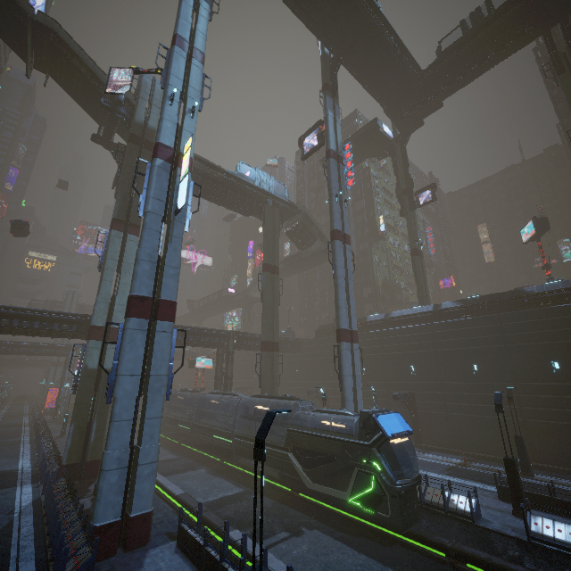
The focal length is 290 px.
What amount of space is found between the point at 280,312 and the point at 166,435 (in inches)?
1412

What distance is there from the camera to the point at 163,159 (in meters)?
16.1

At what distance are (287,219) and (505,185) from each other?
233ft

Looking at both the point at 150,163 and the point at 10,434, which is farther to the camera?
the point at 10,434

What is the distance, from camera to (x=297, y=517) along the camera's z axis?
16.2 m

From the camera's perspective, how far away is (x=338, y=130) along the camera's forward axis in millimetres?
30578

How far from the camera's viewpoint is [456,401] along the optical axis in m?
27.3

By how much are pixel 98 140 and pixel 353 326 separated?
3258 centimetres

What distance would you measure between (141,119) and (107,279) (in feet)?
53.5

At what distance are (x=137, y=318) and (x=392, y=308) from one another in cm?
5059

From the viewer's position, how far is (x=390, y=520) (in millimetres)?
13406

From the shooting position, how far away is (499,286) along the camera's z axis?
74.4 m

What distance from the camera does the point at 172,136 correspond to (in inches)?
663

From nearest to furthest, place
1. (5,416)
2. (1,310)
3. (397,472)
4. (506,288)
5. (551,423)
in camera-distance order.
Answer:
(397,472)
(551,423)
(1,310)
(5,416)
(506,288)

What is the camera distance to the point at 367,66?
1321 inches

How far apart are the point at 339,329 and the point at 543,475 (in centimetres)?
1674

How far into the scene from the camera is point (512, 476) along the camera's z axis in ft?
46.5

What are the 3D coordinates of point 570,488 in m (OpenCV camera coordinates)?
(17.22, 12.26, 17.25)

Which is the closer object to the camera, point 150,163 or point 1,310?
point 150,163

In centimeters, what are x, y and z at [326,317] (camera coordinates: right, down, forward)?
(784, 612, 5516)

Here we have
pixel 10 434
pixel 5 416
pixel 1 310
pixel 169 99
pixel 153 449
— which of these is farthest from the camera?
pixel 5 416

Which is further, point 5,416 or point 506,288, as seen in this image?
point 506,288

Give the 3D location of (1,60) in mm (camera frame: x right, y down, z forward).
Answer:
(-55053, -43645, 55312)
